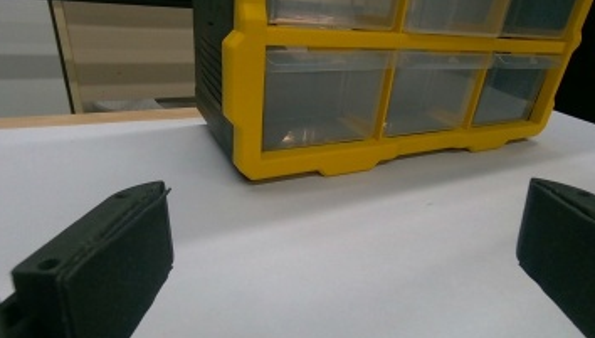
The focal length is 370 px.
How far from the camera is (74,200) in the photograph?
0.256 meters

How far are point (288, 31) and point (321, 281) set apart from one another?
16.2 cm

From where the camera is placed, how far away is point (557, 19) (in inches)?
14.92

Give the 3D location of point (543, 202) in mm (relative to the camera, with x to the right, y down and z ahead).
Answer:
(57, 8, 82)

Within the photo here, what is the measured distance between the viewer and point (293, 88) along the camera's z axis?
281 mm

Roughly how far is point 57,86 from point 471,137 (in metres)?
1.296

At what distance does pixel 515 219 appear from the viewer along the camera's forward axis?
0.280 metres

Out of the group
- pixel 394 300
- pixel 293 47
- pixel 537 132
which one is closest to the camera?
pixel 394 300

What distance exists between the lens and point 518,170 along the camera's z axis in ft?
1.191

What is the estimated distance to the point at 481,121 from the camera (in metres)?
0.401

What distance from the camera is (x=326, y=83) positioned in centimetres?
29.2

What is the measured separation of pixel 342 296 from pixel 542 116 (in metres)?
0.380

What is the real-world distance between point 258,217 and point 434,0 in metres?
0.225

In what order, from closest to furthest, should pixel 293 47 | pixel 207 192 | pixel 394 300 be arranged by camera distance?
1. pixel 394 300
2. pixel 293 47
3. pixel 207 192

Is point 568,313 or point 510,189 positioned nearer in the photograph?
point 568,313

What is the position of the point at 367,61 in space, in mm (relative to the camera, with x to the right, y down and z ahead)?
(55, -85, 287)

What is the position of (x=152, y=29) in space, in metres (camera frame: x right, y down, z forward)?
(-0.497, -0.477, 1.257)

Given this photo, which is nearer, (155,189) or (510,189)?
(155,189)

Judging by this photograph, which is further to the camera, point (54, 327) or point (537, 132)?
point (537, 132)

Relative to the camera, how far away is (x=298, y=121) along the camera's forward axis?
0.296 meters

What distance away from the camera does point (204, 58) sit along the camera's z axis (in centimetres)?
32.7

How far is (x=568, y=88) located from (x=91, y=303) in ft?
3.859

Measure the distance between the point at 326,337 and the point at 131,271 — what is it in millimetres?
125
